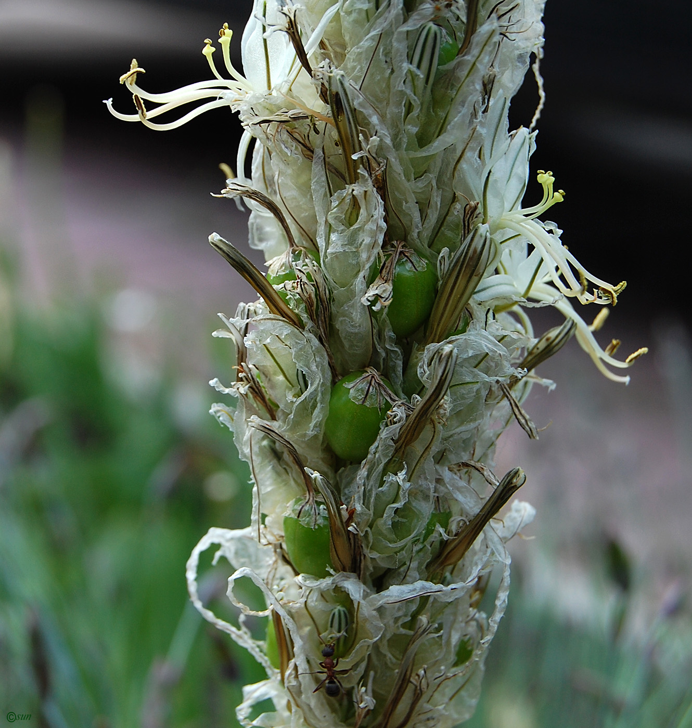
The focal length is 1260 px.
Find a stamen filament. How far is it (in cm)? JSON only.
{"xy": [181, 118], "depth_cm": 14.6}
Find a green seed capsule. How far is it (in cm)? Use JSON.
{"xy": [353, 419], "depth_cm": 13.9}
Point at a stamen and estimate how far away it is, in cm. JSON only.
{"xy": [227, 56], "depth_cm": 14.0}
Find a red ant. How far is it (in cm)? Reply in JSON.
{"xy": [331, 673], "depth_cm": 14.7}
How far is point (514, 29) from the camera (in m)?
0.142
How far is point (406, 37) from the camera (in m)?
0.136
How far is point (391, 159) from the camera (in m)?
0.139
